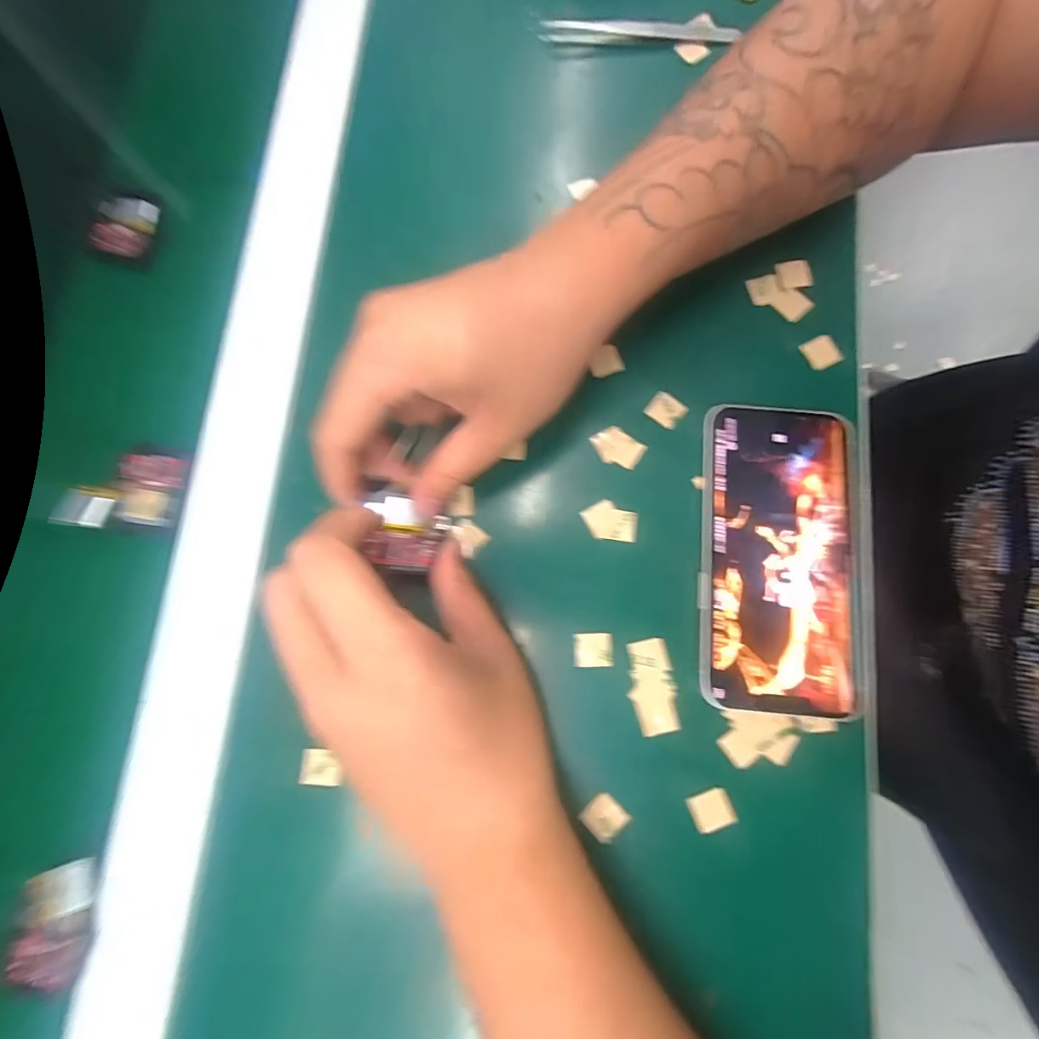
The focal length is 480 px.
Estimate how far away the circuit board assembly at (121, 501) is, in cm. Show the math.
Edge pixels: (58, 502), (182, 500)
Actual size across the view ≈ 6.2 cm
Size in the image = √((182 - 58)² + (502 - 500)²) = 124 px
Distance = focal length × actual size / size in the image = 480 × 6.2 / 124 = 24.0 cm
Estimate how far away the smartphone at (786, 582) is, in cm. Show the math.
Edge pixels: (774, 409), (778, 714)
Actual size across the view ≈ 14.6 cm
Size in the image = √((778 - 774)² + (714 - 409)²) = 305 px
Distance = focal length × actual size / size in the image = 480 × 14.6 / 305 = 23.0 cm
